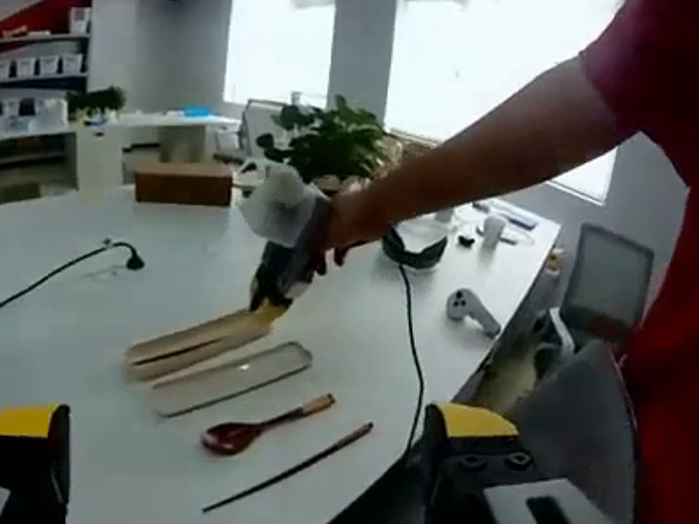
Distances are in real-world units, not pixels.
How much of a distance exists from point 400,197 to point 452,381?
0.335 m

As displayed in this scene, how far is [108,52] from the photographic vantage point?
4181 mm

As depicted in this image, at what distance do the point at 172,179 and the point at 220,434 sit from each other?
2.819ft

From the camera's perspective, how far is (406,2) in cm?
257.2

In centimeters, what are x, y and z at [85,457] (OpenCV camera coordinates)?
(-26.8, 22.3, 29.0)

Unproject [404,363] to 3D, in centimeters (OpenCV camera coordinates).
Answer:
(9.2, 16.1, 58.1)

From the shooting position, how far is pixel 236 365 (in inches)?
19.55

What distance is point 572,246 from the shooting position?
221.1cm

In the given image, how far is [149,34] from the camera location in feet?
15.012

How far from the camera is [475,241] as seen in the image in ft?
3.969

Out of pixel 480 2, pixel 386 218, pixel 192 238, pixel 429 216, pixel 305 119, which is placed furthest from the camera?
pixel 480 2

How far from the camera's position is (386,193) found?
14.99 inches

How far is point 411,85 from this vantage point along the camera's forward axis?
9.158 ft

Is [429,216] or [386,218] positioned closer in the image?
[386,218]

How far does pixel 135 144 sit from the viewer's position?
442.1 centimetres

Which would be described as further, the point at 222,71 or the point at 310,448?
the point at 222,71

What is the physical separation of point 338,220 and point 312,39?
146.47 inches

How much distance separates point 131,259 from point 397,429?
0.578 metres

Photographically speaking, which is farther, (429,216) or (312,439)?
(429,216)

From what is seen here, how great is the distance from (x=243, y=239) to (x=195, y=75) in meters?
5.156

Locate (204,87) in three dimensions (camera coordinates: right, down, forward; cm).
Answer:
(-200.5, -252.9, 468.1)

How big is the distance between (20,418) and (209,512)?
305 millimetres

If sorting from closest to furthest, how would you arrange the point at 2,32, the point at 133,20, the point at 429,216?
the point at 429,216 < the point at 2,32 < the point at 133,20
